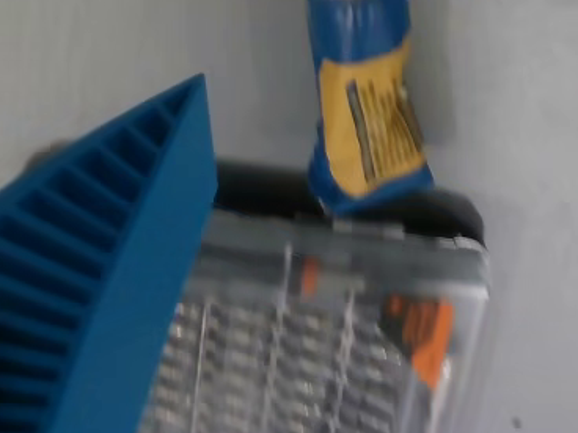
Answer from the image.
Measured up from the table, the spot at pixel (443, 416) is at 2.5 centimeters.
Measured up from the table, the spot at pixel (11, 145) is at 0.0 centimeters.
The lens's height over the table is 29.4 centimeters.
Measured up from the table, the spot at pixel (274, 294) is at 2.2 centimeters.
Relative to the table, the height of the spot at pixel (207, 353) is 2.0 centimeters.
